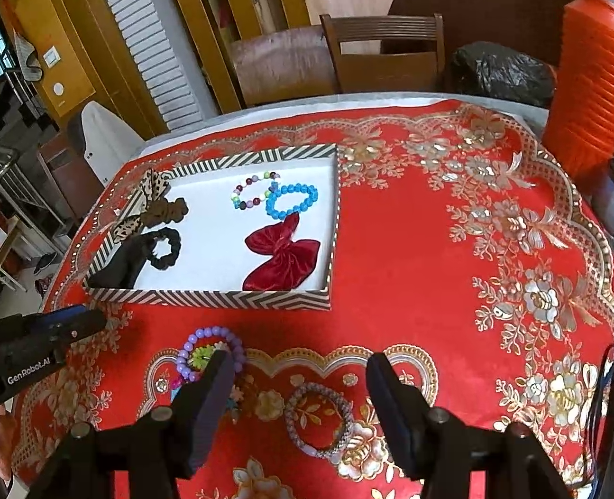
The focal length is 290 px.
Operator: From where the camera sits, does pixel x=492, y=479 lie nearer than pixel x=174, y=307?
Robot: Yes.
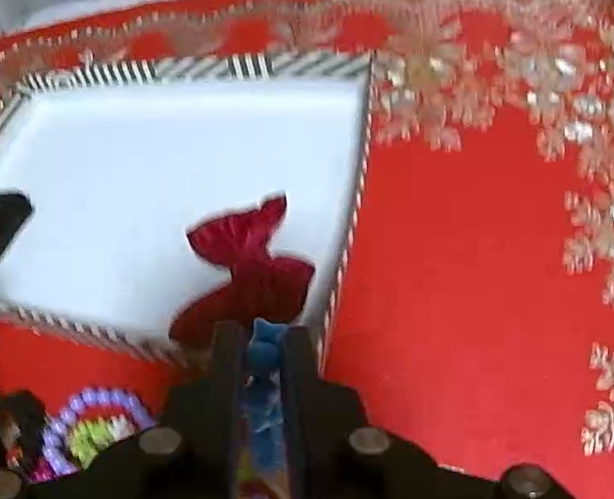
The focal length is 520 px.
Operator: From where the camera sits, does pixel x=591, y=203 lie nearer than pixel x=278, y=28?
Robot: Yes.
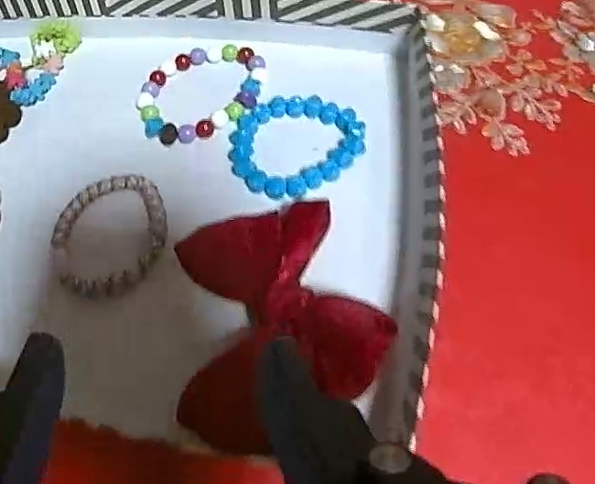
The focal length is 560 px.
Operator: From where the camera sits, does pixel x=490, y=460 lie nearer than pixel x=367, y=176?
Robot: Yes.
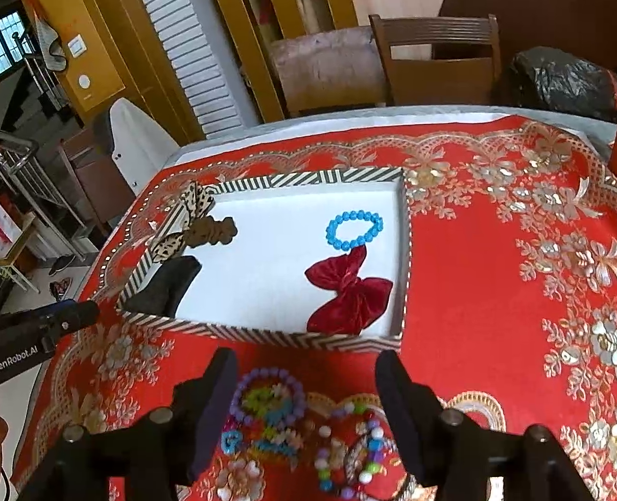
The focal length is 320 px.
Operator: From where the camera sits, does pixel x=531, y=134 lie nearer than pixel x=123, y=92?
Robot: Yes.
